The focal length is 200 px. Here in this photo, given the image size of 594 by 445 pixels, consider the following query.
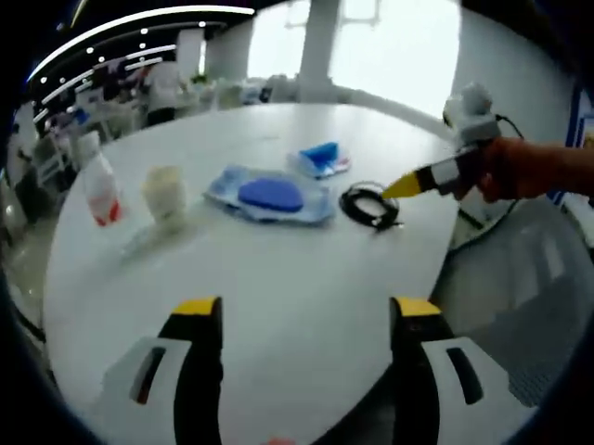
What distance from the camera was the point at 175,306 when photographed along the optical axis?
16.5 centimetres

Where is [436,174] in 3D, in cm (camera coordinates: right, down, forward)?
(14.7, -4.8, 18.2)

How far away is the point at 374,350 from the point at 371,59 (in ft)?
9.490

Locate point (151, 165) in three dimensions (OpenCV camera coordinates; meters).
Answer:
(-0.401, -0.137, 0.388)

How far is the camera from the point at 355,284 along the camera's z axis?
0.734 ft

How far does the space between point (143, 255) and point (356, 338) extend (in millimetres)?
287

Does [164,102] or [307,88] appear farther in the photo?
[164,102]

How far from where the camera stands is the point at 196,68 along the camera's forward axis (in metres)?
3.371

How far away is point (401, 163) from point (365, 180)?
241 millimetres

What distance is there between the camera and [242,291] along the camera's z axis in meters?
0.198

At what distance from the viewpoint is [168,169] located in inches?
8.95

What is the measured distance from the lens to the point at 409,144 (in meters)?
0.838

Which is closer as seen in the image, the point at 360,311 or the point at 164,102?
the point at 360,311

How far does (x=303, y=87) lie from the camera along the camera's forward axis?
1.356 metres

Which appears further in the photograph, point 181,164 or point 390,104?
point 390,104

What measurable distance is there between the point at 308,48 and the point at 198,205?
3.296 m

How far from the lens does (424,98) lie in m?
1.683
